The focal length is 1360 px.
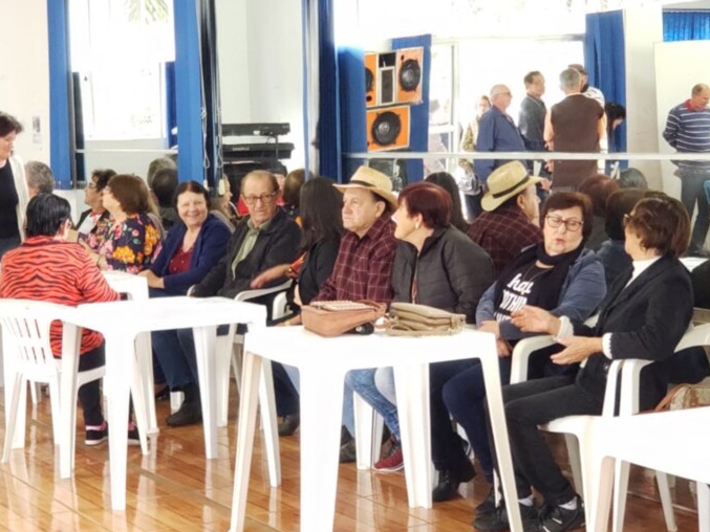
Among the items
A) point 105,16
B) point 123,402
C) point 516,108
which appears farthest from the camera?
point 105,16

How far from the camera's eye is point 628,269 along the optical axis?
4178 millimetres

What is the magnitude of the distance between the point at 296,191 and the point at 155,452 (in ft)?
4.84

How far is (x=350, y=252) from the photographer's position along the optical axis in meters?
5.10

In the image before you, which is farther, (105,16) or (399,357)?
(105,16)

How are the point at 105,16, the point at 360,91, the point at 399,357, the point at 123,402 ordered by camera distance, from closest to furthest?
1. the point at 399,357
2. the point at 123,402
3. the point at 360,91
4. the point at 105,16

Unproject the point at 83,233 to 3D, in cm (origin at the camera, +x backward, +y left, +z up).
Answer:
(-745, 147, 18)

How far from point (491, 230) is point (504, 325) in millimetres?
759

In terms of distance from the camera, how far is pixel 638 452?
2.52 metres

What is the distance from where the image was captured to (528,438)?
402 cm

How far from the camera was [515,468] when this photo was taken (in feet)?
13.7

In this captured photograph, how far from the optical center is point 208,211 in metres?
6.33

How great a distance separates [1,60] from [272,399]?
25.1ft

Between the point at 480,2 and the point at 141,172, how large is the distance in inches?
160

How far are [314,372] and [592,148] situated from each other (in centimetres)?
202

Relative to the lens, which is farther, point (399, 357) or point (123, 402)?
point (123, 402)

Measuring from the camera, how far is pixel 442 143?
20.4 ft

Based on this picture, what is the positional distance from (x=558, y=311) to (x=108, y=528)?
1.61 meters

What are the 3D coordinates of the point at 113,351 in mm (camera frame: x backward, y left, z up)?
(-4609, 810, -287)

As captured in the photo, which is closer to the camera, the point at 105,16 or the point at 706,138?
the point at 706,138

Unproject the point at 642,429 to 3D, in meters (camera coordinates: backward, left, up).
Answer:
(-2.59, -0.55, -0.31)

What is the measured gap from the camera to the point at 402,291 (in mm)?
4845

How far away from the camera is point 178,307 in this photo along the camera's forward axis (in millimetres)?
4935
